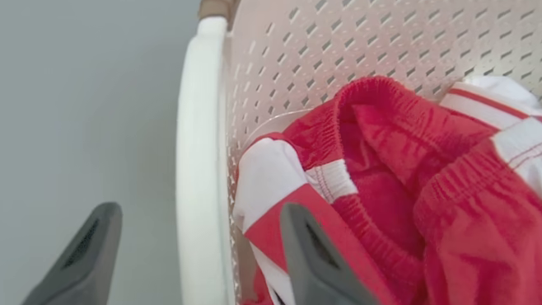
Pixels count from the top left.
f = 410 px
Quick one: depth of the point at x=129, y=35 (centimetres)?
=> around 25.4cm
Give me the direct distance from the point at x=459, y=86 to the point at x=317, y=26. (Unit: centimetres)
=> around 10.3cm
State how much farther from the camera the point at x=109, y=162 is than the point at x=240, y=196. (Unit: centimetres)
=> around 3.4cm
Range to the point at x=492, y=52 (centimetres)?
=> around 23.3cm
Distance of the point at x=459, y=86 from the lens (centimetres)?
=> around 24.2cm
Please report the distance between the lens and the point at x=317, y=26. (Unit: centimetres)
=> around 18.0cm
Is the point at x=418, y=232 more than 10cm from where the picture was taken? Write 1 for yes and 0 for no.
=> 1
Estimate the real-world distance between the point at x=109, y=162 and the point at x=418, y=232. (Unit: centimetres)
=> around 16.5cm
